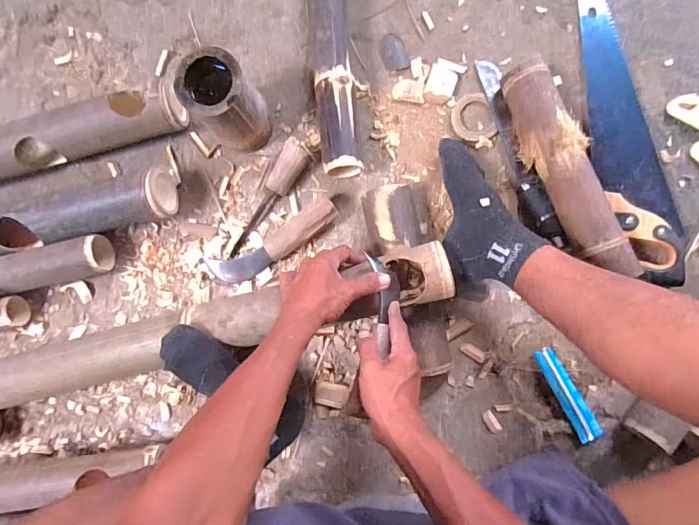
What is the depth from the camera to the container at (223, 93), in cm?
61.9
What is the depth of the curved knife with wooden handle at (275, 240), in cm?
64.3
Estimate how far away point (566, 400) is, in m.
0.60
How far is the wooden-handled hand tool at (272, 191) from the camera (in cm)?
64.6
